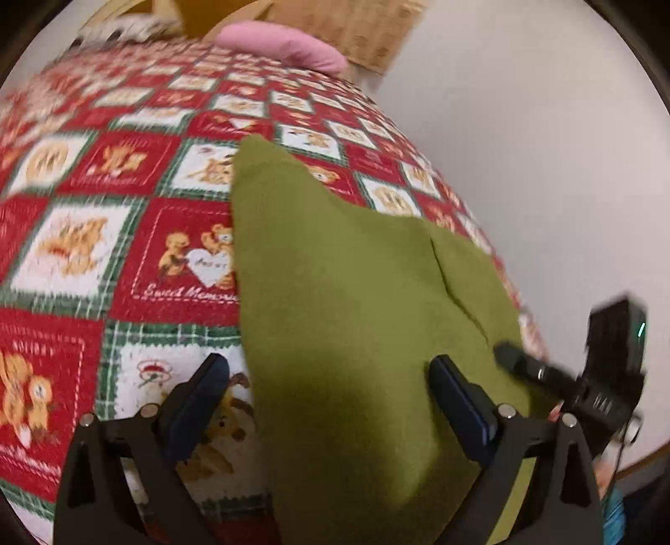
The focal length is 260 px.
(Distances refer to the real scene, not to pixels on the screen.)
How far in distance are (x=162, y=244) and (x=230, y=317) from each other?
0.205ft

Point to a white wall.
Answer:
(545, 167)

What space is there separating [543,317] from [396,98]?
1.60 m

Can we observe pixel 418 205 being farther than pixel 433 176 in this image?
No

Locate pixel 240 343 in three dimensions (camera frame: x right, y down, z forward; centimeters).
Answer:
(-4.2, 2.8, 11.7)

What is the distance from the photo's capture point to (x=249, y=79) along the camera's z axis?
390 millimetres

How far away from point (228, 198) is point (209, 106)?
21.0 cm

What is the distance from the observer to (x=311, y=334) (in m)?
0.10

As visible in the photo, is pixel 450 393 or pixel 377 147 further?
pixel 377 147

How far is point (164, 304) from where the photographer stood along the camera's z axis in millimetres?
109

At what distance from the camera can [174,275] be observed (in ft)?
0.39

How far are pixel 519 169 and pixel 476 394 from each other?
1425mm

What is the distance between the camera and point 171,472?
41mm

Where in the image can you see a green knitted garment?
(356, 293)

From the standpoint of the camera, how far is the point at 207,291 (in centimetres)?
12.5

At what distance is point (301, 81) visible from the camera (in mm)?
540

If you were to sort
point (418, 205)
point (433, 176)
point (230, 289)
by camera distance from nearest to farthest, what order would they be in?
point (230, 289) < point (418, 205) < point (433, 176)

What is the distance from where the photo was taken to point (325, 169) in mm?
256

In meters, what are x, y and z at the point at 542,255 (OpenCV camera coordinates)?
(1.006, -0.145, 0.882)
